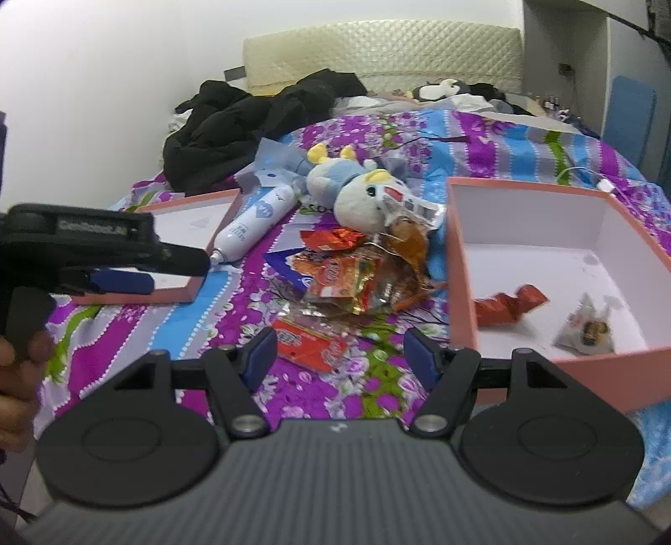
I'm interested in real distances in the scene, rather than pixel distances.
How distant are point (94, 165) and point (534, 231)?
5.615 feet

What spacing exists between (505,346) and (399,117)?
66.8cm

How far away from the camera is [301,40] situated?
1637 mm

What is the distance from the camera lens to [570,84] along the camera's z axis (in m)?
1.451

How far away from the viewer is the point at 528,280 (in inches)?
16.39

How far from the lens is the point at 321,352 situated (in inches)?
13.86

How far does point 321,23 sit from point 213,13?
81.4 cm

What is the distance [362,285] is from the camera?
15.36 inches

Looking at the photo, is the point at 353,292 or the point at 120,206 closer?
the point at 353,292

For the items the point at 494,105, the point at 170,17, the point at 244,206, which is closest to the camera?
the point at 244,206

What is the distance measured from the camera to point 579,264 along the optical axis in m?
0.422

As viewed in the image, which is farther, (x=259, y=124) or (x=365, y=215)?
(x=259, y=124)

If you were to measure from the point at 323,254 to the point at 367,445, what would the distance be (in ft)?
1.385

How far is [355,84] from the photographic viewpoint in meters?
1.139

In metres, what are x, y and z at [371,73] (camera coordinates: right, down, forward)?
(0.195, -1.184, 1.729)

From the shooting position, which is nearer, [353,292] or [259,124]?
[353,292]

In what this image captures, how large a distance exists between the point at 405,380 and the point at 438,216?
27.3cm

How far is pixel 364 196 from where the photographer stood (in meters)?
0.486

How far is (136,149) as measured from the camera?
1.414m

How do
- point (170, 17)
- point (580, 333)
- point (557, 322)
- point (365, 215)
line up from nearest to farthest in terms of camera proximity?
point (580, 333)
point (557, 322)
point (365, 215)
point (170, 17)

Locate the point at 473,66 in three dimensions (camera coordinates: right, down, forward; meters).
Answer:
(0.845, -1.226, 1.571)

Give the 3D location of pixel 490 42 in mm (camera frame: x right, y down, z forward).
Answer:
(956, -1381, 1459)

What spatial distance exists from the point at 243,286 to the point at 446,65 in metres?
1.883
